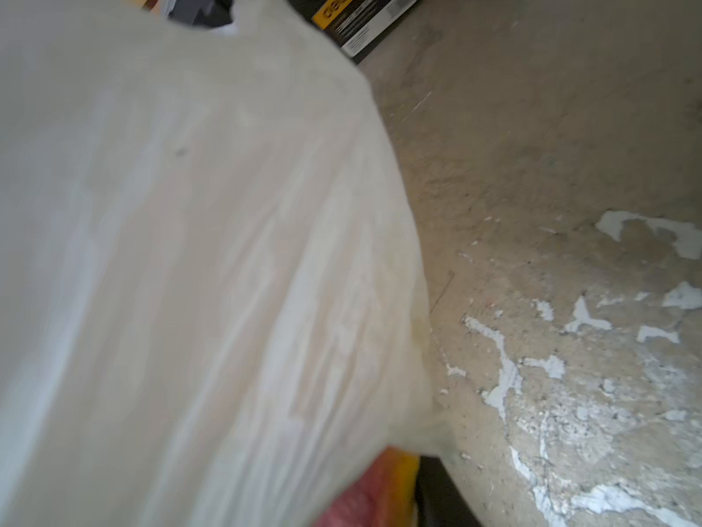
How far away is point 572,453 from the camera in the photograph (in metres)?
0.198

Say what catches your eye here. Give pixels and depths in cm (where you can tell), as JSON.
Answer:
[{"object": "peach", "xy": [371, 492], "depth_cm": 6.9}, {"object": "bag", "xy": [138, 273]}]

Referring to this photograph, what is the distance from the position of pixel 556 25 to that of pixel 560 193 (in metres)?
0.117

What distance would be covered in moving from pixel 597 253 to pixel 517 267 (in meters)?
0.045

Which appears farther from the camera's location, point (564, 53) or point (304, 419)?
point (564, 53)

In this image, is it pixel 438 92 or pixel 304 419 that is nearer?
pixel 304 419

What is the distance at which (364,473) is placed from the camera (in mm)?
75

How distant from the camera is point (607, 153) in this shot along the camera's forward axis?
202mm

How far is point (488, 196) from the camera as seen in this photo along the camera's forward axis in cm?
24.6

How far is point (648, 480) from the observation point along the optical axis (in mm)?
176

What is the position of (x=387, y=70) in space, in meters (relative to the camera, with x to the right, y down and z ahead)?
(0.039, -0.198, 0.330)

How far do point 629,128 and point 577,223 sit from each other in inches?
2.30

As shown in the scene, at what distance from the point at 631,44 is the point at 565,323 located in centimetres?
16.9

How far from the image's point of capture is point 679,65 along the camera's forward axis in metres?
0.184

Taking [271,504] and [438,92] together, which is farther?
[438,92]

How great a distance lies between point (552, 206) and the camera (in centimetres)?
21.8

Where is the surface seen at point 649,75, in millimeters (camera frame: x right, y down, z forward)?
(179, -106, 192)

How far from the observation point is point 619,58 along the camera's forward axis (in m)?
0.202
